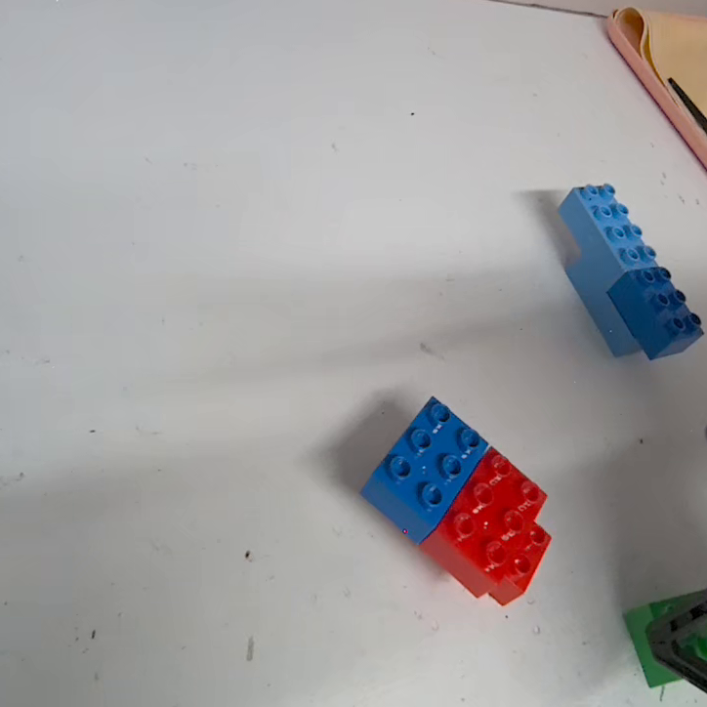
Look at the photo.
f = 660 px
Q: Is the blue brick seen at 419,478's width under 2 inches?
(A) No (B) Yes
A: (B)
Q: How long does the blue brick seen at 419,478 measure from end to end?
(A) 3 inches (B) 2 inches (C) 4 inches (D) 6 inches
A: (B)
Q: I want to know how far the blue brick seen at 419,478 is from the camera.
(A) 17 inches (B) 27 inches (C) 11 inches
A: (C)
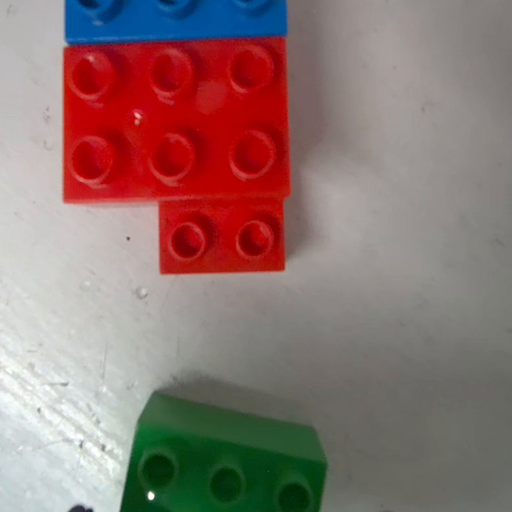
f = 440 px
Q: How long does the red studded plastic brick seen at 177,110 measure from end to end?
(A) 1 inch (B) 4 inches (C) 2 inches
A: (C)
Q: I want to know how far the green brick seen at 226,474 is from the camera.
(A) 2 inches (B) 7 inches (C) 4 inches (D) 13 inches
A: (C)
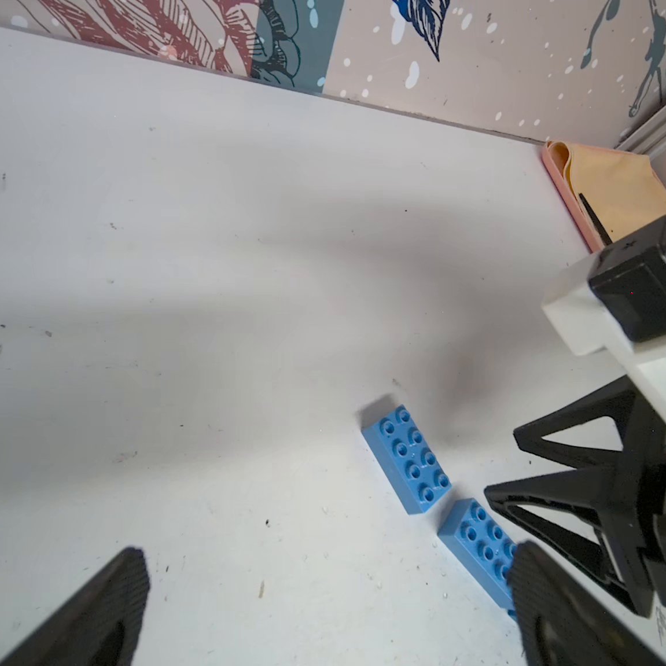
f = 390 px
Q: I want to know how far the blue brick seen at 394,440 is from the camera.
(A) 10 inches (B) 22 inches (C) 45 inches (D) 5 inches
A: (A)
